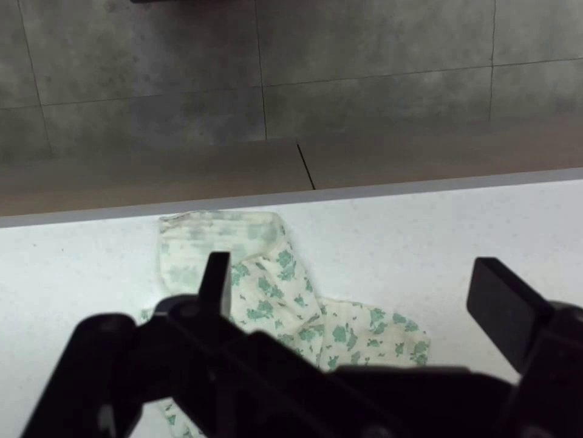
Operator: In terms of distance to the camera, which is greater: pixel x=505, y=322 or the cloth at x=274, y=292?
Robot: cloth at x=274, y=292
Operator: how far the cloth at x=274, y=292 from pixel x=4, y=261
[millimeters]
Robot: 238
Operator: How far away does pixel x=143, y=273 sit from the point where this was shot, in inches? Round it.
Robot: 15
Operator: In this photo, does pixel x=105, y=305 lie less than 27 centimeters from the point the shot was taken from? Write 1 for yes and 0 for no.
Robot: 0
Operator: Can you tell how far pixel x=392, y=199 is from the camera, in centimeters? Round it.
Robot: 37
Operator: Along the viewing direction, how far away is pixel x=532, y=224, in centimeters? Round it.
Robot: 38
